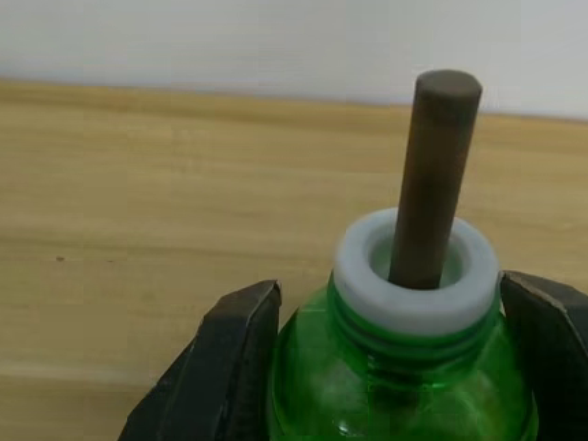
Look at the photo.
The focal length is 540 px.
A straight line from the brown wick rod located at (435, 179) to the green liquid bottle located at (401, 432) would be 4 centimetres long.
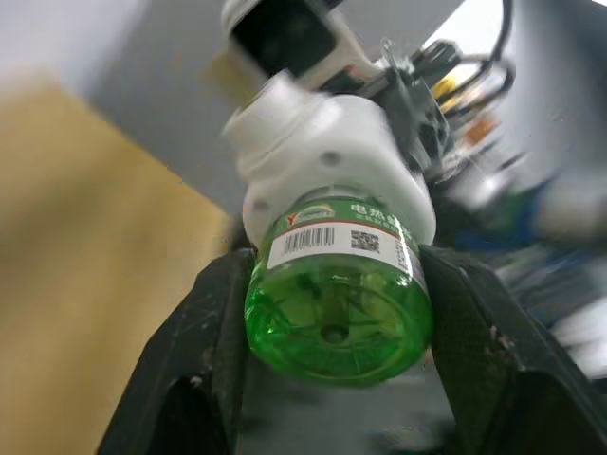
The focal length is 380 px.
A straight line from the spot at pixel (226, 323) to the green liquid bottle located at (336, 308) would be 2 centimetres long.
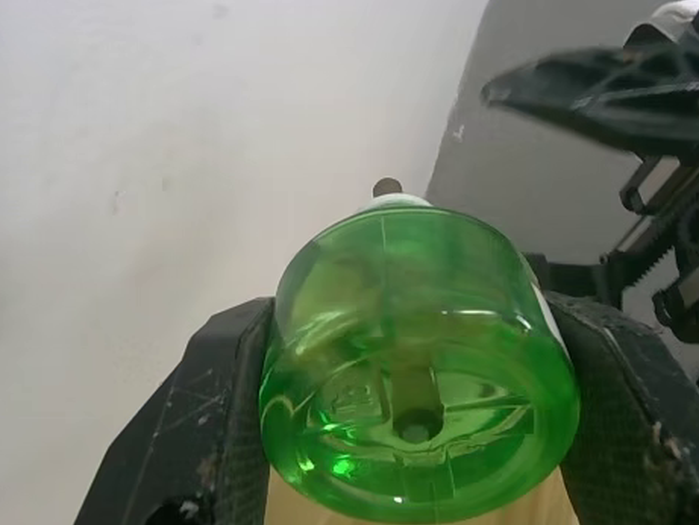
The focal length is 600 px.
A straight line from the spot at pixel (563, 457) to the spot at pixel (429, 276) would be 3 centimetres long.
